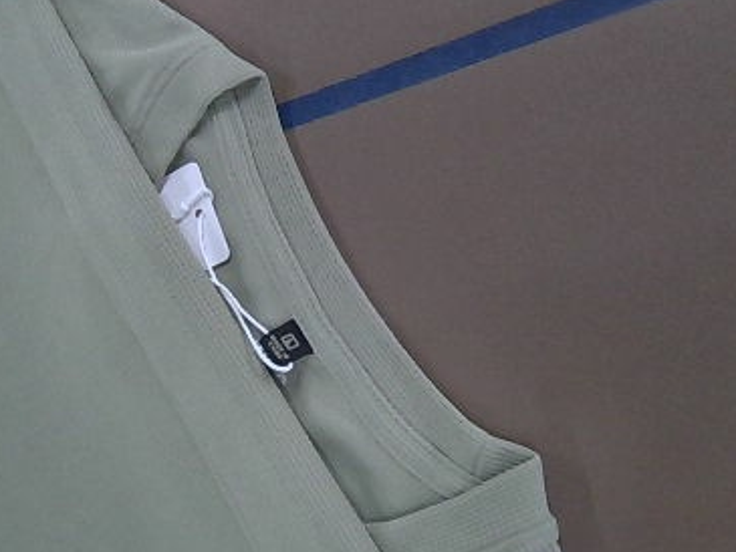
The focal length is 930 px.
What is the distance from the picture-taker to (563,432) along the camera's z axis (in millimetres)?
294

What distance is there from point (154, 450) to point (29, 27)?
173 mm

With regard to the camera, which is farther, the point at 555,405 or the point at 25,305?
the point at 25,305

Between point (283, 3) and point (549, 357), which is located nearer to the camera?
point (549, 357)

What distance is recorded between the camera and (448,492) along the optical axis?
30.5cm

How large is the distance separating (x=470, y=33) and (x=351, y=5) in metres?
0.044

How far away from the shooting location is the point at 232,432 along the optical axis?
328mm

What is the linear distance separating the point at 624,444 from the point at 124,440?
17.9 cm

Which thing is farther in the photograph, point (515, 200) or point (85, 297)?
point (85, 297)

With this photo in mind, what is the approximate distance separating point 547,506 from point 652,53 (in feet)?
0.474

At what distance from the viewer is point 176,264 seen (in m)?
0.338

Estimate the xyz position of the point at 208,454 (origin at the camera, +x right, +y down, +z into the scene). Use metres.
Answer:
(-0.057, 0.064, 0.331)

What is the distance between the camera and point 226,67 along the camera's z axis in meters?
0.334

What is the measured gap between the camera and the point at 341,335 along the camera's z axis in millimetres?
318

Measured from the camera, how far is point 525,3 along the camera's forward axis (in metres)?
0.302

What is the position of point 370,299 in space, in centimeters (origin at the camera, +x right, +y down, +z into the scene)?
(0.1, 0.8, 31.6)

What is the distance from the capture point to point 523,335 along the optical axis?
0.299m
